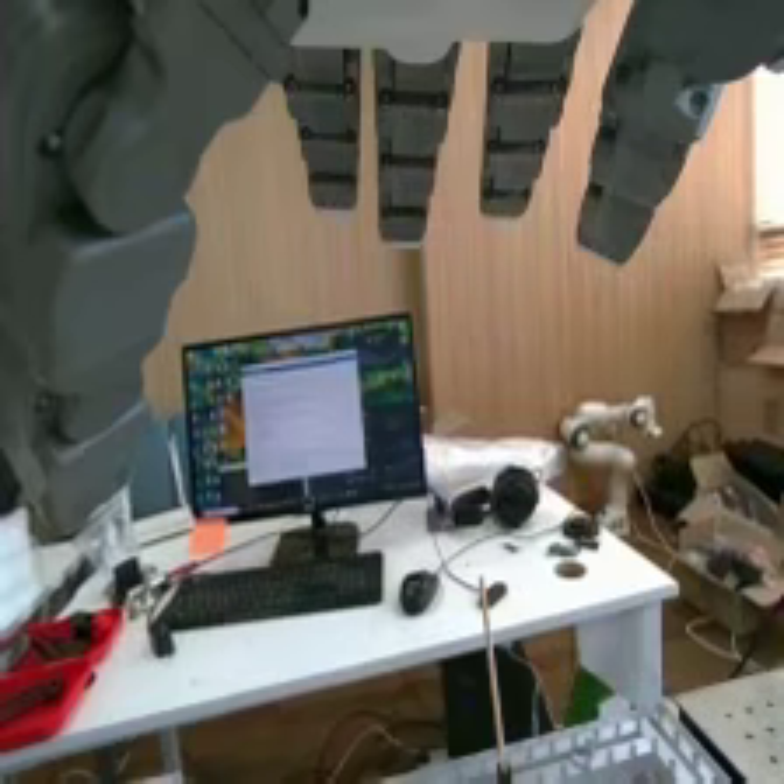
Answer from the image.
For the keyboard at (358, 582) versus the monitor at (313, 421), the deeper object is the monitor.
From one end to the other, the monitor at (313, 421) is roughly 526 millimeters.
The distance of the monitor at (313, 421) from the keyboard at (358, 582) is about 306 millimeters.
